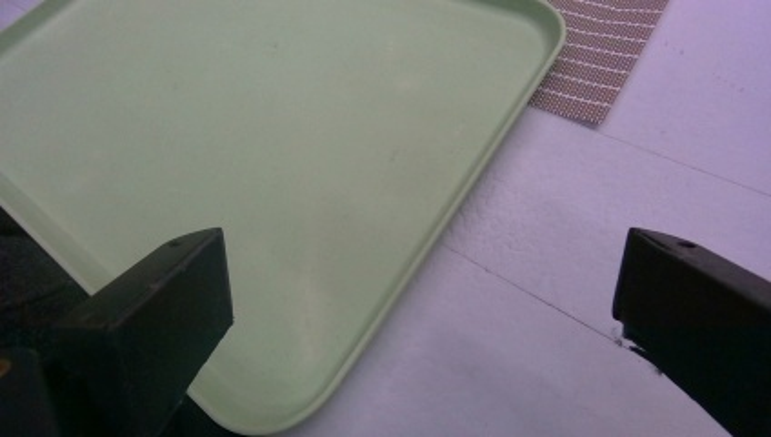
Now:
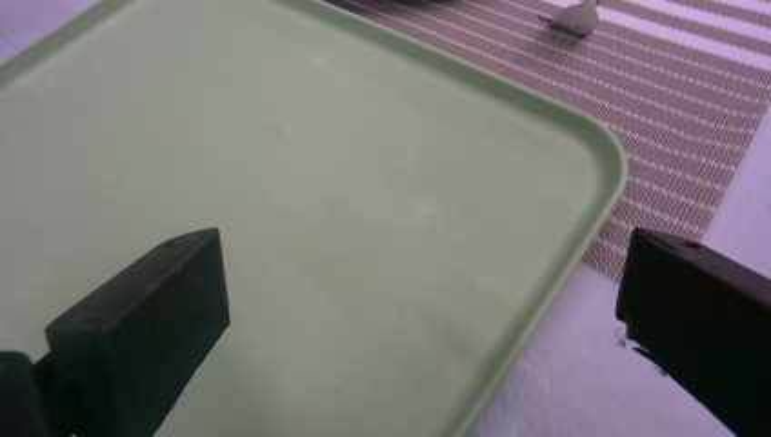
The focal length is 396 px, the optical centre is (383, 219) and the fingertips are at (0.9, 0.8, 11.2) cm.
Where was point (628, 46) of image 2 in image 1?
out of view
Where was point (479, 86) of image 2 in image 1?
out of view
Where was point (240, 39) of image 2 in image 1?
out of view
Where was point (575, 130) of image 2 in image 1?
[524, 11]
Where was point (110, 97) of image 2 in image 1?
[120, 37]
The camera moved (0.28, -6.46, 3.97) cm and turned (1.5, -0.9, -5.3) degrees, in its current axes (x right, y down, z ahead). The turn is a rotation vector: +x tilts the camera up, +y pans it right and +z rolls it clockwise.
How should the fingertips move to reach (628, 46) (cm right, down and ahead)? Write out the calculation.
Match in image 1: out of view, so can't triangulate
Estimated depth ≈ 22.7 cm
Right of the camera ≈ 14.2 cm
Down from the camera ≈ -10.0 cm
From the fingertips = (right, down, depth) - fingertips = (14.2, -10.0, 22.7) - (0.9, 0.8, 11.2) = (13.3, -10.8, 11.5) cm
Between the fingers? no
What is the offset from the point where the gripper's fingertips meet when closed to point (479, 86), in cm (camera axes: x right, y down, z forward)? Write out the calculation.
Match in image 1: out of view, so can't triangulate
Estimated depth ≈ 21.6 cm
Right of the camera = (x - centre x) * depth / focal length = (479 - 383) * 21.6 / 396 = 5.2 cm
Down from the camera = (y - centre y) * depth / focal length = (86 - 219) * 21.6 / 396 = -7.3 cm
From the fingertips = (right, down, depth) - fingertips = (5.2, -7.3, 21.6) - (0.9, 0.8, 11.2) = (4.3, -8.1, 10.4) cm
Between the fingers? no
